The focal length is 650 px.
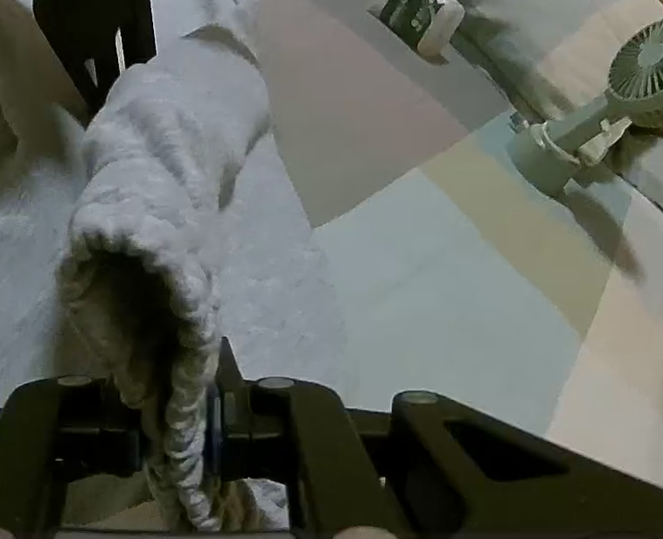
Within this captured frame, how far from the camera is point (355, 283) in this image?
13.12 inches

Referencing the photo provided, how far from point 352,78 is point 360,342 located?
266mm

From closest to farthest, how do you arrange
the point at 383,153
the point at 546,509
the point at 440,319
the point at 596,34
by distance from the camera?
the point at 546,509 → the point at 440,319 → the point at 383,153 → the point at 596,34

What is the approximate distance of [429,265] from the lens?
1.255 feet

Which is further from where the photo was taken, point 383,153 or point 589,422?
point 383,153

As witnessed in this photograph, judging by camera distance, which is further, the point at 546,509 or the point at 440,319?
the point at 440,319

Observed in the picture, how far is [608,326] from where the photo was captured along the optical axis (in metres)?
0.466

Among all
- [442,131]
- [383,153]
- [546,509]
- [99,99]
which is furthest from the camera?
[442,131]

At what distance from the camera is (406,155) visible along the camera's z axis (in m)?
0.461

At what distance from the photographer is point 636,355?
0.462 meters

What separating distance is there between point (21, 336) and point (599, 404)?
34.3 cm

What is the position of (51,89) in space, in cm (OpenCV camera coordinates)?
(-13.2, -8.6, 28.1)

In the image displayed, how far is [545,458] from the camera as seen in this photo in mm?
79

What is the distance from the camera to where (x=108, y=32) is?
269 mm

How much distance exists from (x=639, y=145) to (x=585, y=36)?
219mm

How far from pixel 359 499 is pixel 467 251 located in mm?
360

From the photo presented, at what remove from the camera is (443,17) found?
1.958ft

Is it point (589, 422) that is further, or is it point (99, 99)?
point (589, 422)

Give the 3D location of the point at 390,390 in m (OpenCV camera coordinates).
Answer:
(0.028, 0.055, 0.297)

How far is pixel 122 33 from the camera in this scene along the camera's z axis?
10.97 inches

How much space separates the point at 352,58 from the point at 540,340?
279mm

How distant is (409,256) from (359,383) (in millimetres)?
109

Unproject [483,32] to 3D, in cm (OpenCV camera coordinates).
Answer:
(17.6, -25.1, 67.3)
